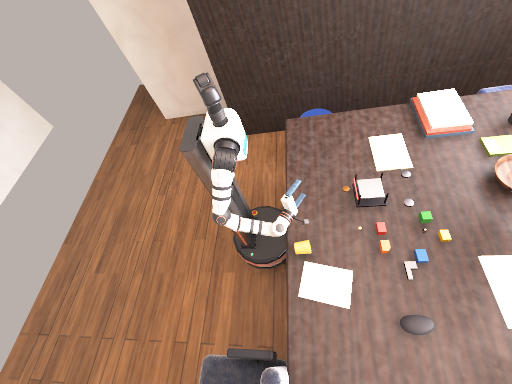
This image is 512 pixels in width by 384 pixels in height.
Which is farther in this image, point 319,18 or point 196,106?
point 196,106

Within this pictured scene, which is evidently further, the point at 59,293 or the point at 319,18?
the point at 59,293

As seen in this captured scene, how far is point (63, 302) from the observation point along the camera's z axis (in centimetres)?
241.1

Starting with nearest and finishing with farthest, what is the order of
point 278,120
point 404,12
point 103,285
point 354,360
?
point 354,360
point 404,12
point 103,285
point 278,120

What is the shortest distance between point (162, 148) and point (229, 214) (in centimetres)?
246.2

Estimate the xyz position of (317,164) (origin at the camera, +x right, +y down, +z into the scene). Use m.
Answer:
(0.400, -0.179, 1.687)

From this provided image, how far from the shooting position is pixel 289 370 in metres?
1.126

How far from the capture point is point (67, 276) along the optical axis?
8.391ft

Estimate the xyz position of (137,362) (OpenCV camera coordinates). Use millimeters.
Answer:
(-908, 1306, 1989)

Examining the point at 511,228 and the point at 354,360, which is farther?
the point at 511,228

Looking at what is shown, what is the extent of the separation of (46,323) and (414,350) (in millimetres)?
2882

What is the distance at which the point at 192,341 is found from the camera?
198.4 centimetres

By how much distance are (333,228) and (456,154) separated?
85.2 centimetres

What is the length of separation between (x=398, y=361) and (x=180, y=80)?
10.591 feet

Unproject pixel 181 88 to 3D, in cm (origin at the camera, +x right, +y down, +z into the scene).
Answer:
(-91.5, -127.1, 318.7)

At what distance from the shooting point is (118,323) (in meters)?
2.188

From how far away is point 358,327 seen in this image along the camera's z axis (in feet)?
3.790

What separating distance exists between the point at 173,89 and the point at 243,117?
41.14 inches

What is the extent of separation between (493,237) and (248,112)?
2251 mm

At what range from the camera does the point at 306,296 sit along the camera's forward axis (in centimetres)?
126.9

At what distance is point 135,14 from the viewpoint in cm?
251.6

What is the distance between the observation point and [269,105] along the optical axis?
2708 millimetres

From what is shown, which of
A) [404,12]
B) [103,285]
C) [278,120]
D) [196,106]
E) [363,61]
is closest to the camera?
[404,12]
